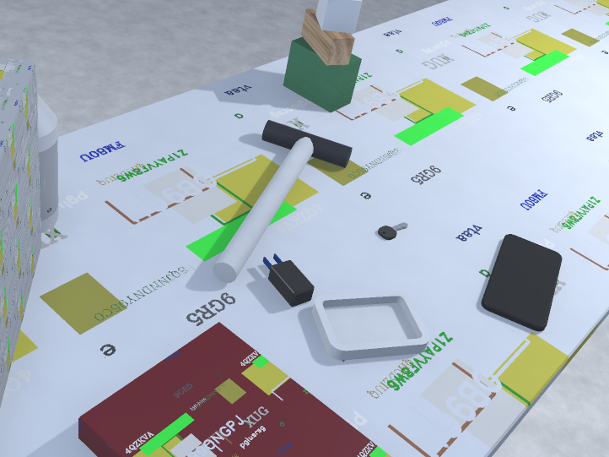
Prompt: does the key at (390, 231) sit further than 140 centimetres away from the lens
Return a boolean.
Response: False

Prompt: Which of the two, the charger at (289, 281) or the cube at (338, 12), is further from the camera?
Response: My answer is the cube.

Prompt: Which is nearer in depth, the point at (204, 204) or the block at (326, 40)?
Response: That's the point at (204, 204).

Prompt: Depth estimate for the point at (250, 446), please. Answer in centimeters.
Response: The depth is 57.5 centimetres.

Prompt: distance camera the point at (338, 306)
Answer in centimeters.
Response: Approximately 74.4 centimetres.

